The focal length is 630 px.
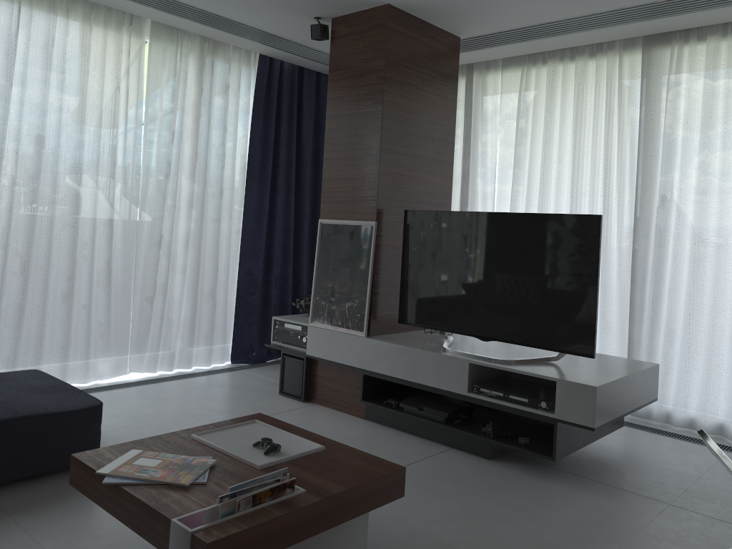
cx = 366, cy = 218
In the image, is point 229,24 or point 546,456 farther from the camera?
point 229,24

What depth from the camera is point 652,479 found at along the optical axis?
3.12 meters

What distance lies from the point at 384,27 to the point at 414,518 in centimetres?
274

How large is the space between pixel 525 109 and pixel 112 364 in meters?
3.55

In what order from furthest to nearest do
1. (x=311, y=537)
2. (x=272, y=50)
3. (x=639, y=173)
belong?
1. (x=272, y=50)
2. (x=639, y=173)
3. (x=311, y=537)

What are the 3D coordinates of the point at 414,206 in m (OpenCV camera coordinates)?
(0.32, -0.08, 4.14)

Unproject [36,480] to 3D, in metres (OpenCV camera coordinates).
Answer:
(-1.41, 1.12, 2.70)

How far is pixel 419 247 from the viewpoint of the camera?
3.81m

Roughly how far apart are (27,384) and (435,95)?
2.93 metres

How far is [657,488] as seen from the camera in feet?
9.86

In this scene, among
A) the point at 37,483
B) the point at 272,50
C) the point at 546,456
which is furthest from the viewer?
the point at 272,50

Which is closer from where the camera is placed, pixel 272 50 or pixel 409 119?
pixel 409 119

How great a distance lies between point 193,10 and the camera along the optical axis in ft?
13.8

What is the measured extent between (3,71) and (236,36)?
1.60m

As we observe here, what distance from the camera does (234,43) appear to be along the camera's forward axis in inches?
194

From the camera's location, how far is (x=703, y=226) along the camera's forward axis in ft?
13.0

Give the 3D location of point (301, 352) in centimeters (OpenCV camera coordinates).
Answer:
(-43, 89, 418)

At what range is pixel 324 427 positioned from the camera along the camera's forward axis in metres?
3.65

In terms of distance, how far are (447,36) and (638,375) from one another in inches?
98.0

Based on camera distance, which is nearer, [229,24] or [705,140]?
[705,140]

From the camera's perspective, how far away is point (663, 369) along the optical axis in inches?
161

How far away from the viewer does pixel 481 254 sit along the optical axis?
352 centimetres

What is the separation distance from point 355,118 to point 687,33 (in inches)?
88.5
